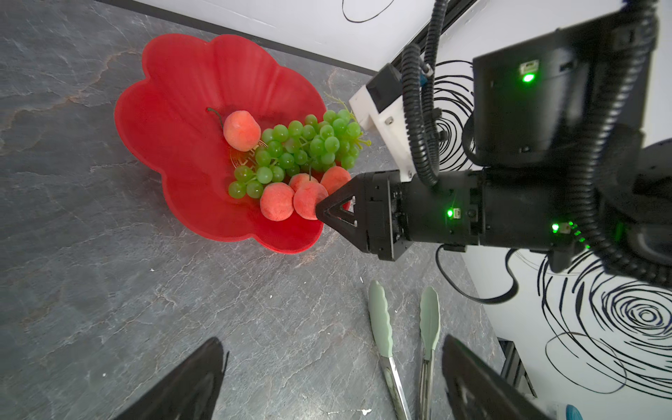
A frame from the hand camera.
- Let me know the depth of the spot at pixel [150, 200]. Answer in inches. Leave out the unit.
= 8.9
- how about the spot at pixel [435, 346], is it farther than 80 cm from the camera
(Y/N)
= N
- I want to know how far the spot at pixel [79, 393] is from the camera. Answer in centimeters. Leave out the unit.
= 16.5
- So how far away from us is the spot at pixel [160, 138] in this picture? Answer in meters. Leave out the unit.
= 0.219
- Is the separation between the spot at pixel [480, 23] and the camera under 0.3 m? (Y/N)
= N
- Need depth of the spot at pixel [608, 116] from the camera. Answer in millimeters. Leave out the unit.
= 108
